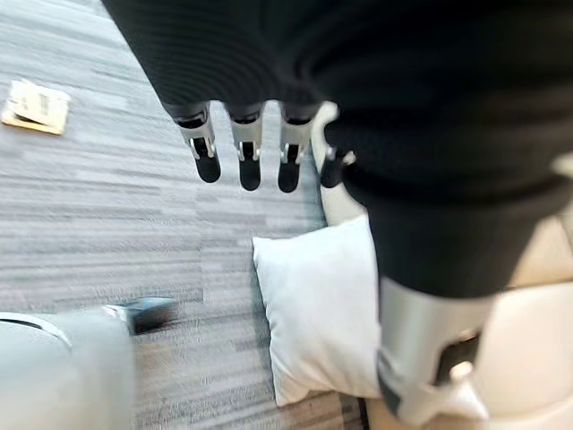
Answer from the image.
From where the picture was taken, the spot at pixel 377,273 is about 7.7 centimetres away.
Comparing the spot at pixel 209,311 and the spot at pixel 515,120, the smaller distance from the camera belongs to the spot at pixel 515,120.
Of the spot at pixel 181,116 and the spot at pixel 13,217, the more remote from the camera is the spot at pixel 13,217.
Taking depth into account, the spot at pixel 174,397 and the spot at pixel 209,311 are 17.2 centimetres apart.
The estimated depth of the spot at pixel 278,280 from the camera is 66.1 centimetres.
